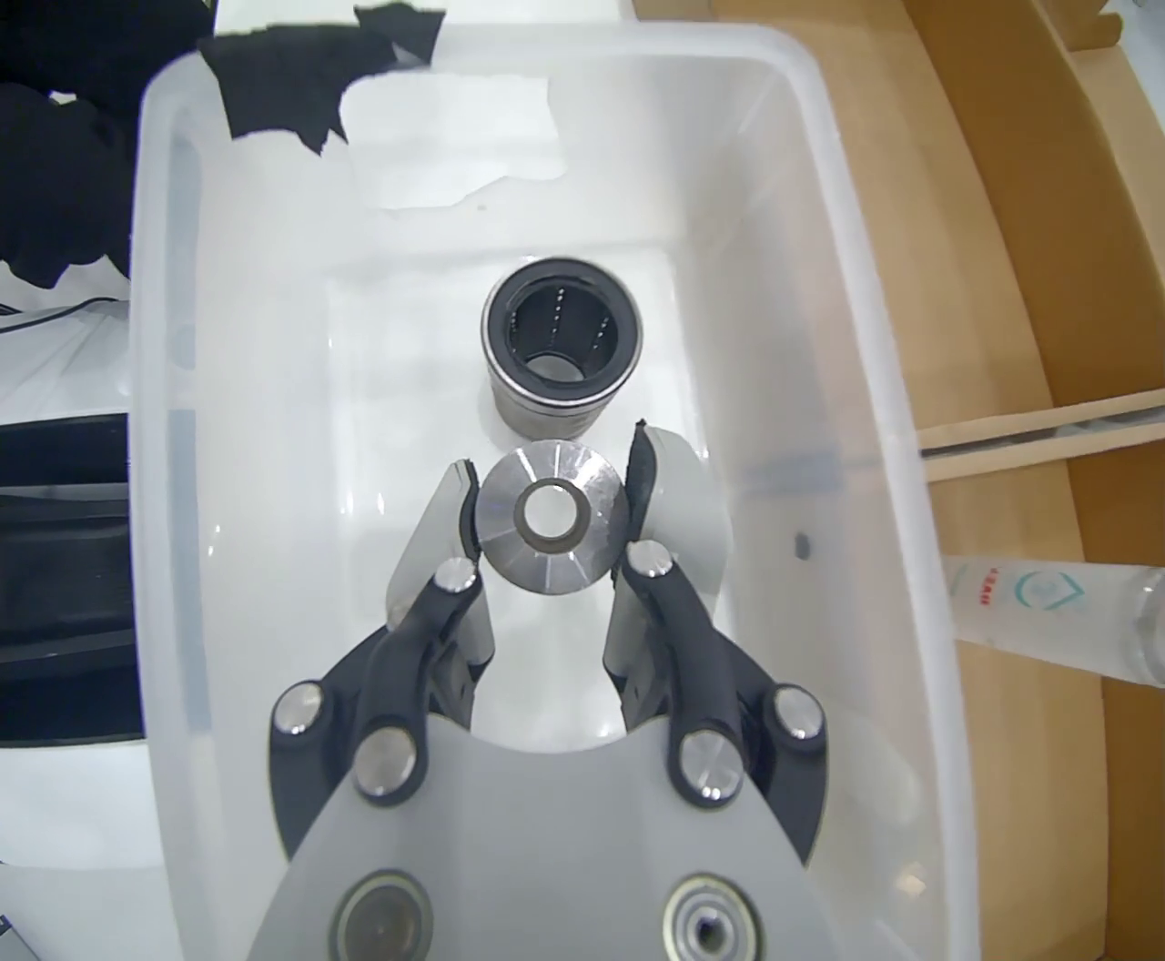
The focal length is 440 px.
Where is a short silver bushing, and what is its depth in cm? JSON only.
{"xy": [560, 325], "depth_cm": 17.0}
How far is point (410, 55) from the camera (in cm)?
11.6
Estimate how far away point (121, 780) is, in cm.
35.6
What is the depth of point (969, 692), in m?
0.197
